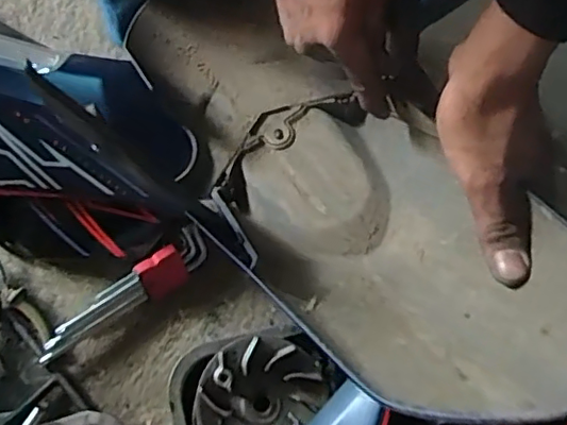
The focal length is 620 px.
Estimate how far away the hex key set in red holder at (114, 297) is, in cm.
68.4
